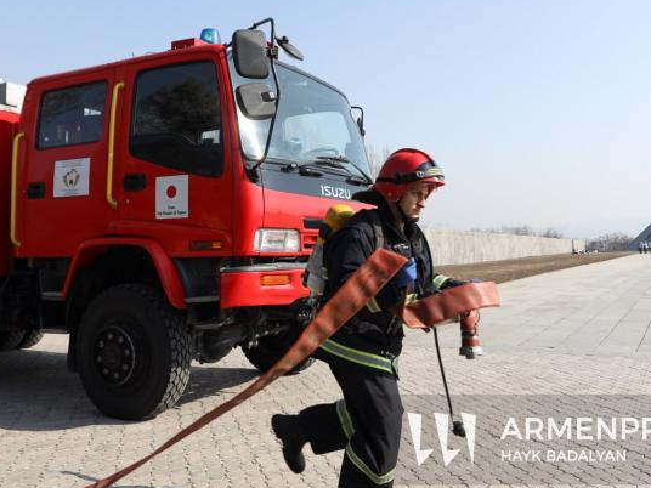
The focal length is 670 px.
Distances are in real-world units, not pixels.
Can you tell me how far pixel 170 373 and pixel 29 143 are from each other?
2378mm

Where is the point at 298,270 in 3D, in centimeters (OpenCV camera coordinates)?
(-19, 19, 501)

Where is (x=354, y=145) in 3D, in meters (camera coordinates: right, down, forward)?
(0.27, -0.90, 6.11)

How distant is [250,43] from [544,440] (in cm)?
334

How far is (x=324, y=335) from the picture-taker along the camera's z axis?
288 cm

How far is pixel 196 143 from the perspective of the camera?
492 centimetres

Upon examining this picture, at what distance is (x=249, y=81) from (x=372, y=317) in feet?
8.30

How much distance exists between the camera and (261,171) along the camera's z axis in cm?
480

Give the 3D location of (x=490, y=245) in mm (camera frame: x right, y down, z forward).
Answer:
(13954, 143, 56065)

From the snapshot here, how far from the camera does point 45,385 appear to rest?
22.7ft

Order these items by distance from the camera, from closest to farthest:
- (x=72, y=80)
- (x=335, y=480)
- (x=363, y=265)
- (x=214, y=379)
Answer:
(x=363, y=265) → (x=335, y=480) → (x=72, y=80) → (x=214, y=379)

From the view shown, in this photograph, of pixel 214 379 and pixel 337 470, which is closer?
pixel 337 470

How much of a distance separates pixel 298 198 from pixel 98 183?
1559mm

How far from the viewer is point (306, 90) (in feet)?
18.6

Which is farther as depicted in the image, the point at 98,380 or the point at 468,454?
the point at 98,380

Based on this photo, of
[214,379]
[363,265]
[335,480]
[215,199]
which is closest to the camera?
[363,265]

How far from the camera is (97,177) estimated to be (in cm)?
534

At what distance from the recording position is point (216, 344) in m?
5.25

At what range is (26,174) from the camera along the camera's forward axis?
581cm

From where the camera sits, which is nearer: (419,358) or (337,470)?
(337,470)

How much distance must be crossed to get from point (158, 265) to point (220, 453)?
1.37 metres

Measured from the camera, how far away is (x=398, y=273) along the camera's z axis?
2.98 m

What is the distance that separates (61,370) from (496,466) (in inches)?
214
